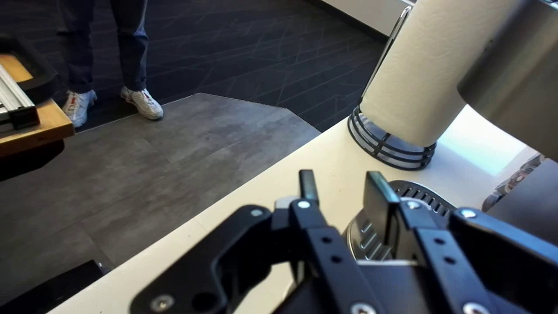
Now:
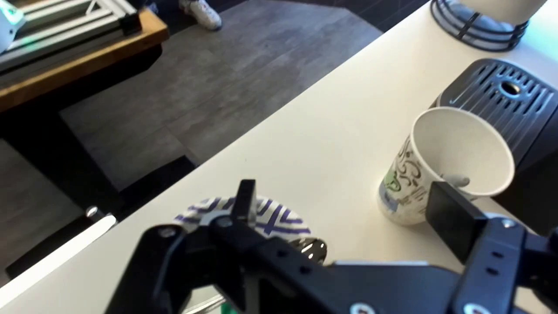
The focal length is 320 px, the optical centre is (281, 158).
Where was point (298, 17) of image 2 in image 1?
[241, 114]
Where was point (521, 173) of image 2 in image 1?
out of view
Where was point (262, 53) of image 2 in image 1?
[202, 146]
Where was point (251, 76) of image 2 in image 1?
[188, 169]
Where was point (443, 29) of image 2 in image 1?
[359, 146]
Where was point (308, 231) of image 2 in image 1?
out of view
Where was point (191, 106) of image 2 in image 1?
[114, 199]
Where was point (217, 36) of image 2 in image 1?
[157, 126]
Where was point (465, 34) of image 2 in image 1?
[379, 152]
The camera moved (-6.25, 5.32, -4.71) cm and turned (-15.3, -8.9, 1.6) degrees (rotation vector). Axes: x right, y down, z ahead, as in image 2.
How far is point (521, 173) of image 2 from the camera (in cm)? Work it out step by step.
Same point in image 1: out of view, so can't triangulate
Estimated depth ≈ 34.1 cm
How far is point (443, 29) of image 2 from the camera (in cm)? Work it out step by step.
Same point in image 1: (359, 146)
Lens distortion: small
Corrected for the turn = (359, 146) rotated by (15.3, 8.9, -1.6) degrees = (418, 51)
Shift in x = 418 - 443 = -25 px
Pixels from centre = 418 - 281 = 137 px
Depth = (focal length * move right - pixels from centre * move ahead) / shift = (320 * (-6.25) - 137 * (-4.71)) / (-25) = (-2000 - (-645.27)) / (-25) = -1354.73 / (-25) = 54.2 cm
